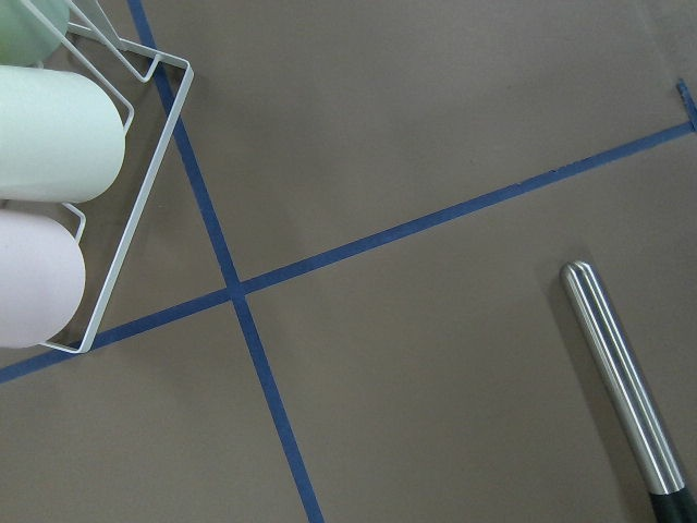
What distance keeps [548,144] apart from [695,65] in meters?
0.153

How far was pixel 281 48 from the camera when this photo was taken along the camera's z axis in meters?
0.398

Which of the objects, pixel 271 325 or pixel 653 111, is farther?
pixel 653 111

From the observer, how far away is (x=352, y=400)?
366 millimetres

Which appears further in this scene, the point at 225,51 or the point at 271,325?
the point at 225,51

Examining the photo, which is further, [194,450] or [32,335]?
[194,450]

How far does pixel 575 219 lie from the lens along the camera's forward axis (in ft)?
1.305

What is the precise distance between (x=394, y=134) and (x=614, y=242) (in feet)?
0.631

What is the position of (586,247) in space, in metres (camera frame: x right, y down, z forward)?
(0.185, -0.013, 0.395)

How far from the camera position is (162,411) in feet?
1.166

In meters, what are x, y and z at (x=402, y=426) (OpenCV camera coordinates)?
(0.039, 0.117, 0.366)

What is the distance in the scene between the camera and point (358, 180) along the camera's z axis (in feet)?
1.276

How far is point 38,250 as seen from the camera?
0.251 m

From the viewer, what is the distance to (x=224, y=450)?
355 millimetres

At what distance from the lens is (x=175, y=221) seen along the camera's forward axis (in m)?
0.374

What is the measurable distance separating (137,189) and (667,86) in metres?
0.433

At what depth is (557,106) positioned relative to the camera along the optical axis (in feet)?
1.344

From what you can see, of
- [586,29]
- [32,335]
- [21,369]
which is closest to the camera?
[32,335]

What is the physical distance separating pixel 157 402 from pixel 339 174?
0.211m

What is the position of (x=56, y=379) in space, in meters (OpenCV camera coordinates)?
(-0.204, 0.080, 0.353)

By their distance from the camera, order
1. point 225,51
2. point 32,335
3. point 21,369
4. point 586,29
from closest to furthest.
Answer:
point 32,335 → point 21,369 → point 225,51 → point 586,29

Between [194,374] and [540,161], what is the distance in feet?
1.016

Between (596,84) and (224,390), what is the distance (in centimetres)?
38.0
